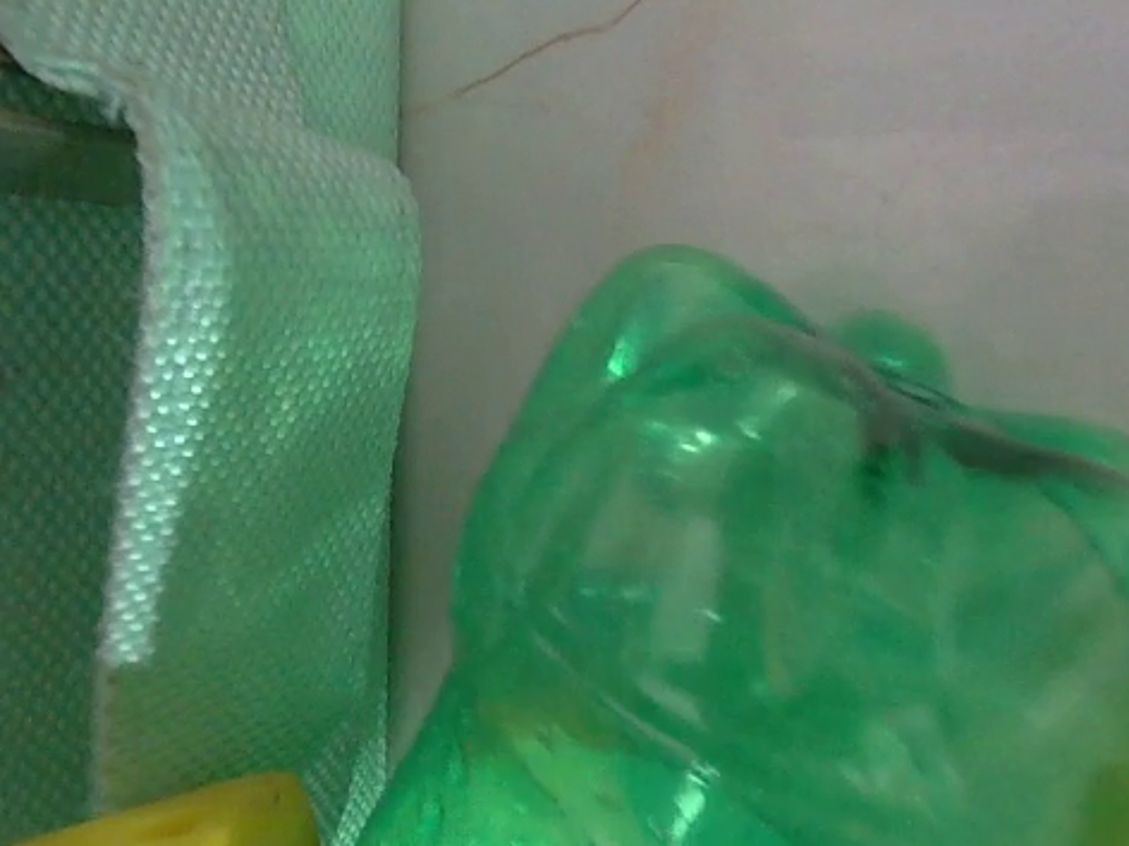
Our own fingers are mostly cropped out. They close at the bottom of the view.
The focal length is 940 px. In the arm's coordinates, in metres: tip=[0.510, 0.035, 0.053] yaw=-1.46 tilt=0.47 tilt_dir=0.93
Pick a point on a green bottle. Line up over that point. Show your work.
Green bottle: pixel (828, 682)
Going straight down, the gripper lands at: (698, 821)
Error right in the picture ≈ 0.013 m
Error up in the picture ≈ 0.016 m
Picture right, in the arm's axes = (cos(yaw), sin(yaw)) = (cos(-1.46), sin(-1.46)) = (0.111, -0.994)
Picture up, in the arm's axes = (-sin(yaw), cos(yaw)) = (0.994, 0.111)
Move = error right × picture right + error up × picture up = 0.013 × (0.111, -0.994) + 0.016 × (0.994, 0.111) = (0.017, -0.011) m
Goal = tip + move = (0.510, 0.035) + (0.017, -0.011) = (0.527, 0.024) m
Distance to move = √(0.017² + (-0.011)²) = 0.02025 m
Already lined up (within 0.02 m)? 0.02025 ≥ 0.02, so no
